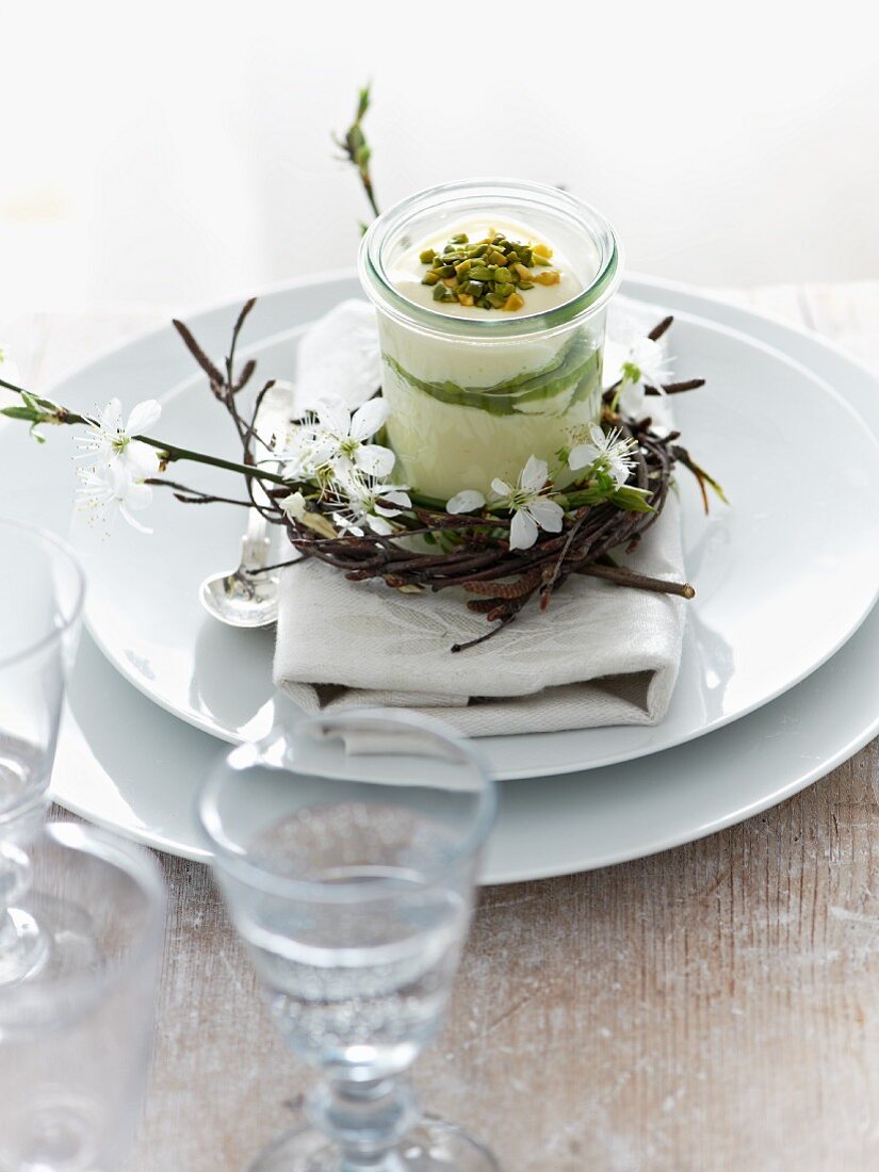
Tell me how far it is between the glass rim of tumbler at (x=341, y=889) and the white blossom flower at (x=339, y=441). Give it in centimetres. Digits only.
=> 19.9
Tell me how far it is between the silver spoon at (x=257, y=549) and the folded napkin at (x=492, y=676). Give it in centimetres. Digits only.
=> 10.6
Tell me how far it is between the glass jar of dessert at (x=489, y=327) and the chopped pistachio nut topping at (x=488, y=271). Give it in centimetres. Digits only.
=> 2.5
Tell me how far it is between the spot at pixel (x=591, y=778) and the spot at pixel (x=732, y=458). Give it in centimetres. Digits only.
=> 15.3
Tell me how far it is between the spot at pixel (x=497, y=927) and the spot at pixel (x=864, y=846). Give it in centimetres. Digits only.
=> 10.5
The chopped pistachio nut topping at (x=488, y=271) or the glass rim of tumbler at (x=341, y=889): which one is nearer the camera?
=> glass rim of tumbler
